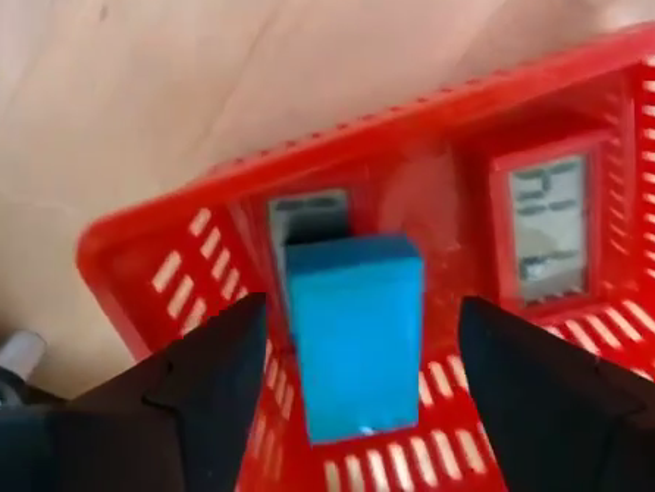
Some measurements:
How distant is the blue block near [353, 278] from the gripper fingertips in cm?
around 1.6 centimetres
